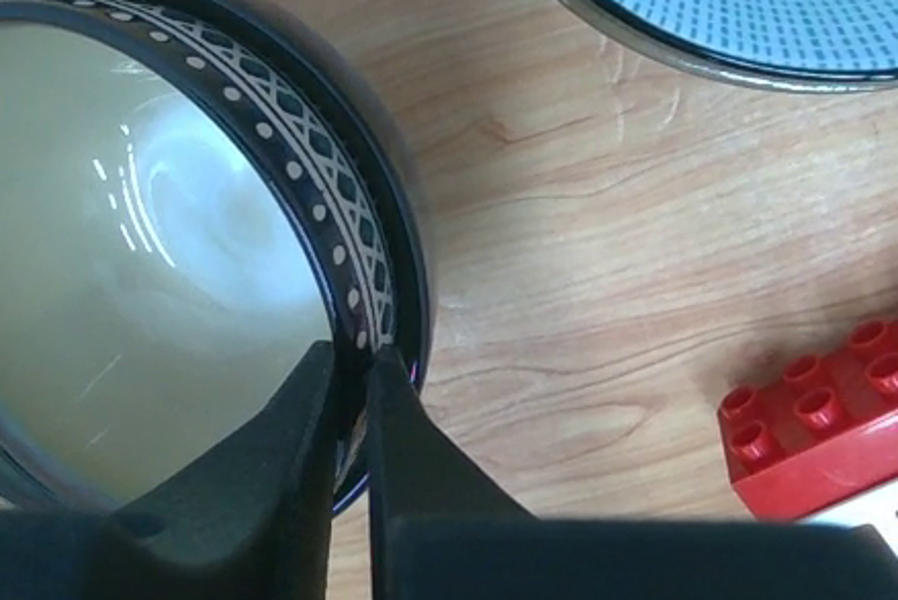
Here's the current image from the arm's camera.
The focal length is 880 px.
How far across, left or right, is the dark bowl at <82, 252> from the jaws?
Estimate: 5.8 cm left.
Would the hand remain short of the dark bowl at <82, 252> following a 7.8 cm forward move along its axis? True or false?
false
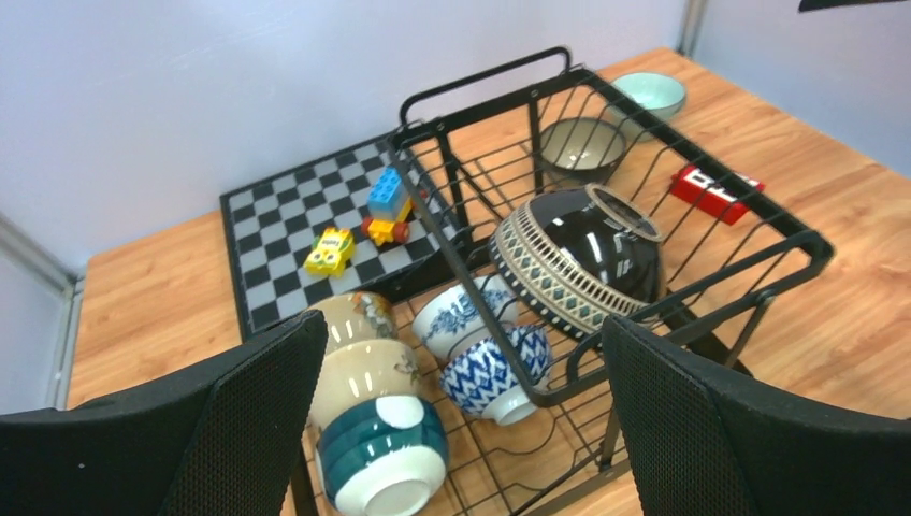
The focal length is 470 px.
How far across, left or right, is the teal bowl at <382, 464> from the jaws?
Estimate: 6.2 cm left.
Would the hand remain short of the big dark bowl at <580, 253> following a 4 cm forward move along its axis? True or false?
true
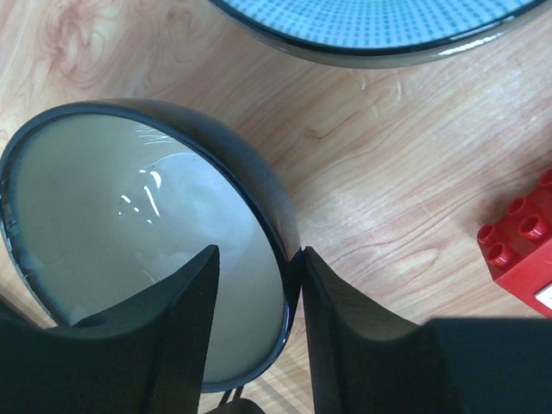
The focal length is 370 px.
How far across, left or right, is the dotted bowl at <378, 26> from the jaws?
Estimate: 2.8 cm right.
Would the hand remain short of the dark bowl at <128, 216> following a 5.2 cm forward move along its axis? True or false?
false
